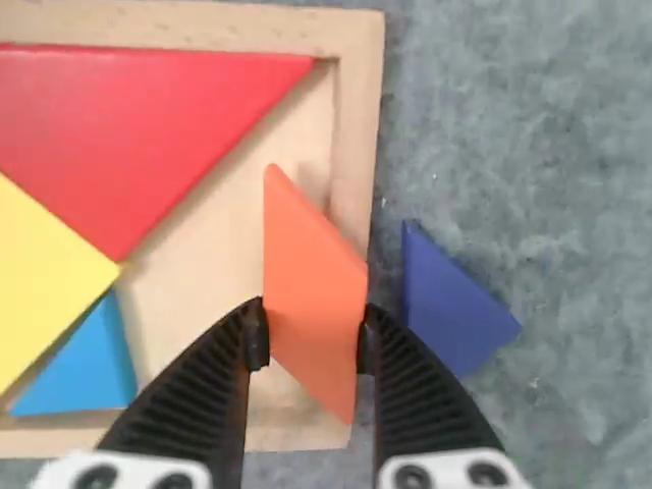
In the comparison between the surface at (x=233, y=439) and the surface at (x=350, y=19), the closer to the camera is the surface at (x=233, y=439).
In camera coordinates, the surface at (x=325, y=251) has a depth of 11.1 cm.
The range from the camera to the surface at (x=284, y=126) is 12.3 cm.
From the viewpoint of this photo, the surface at (x=165, y=108) is 11.4 cm away.
The 3D distance between the surface at (x=233, y=439) and the surface at (x=165, y=108) comes to 7.8 cm.
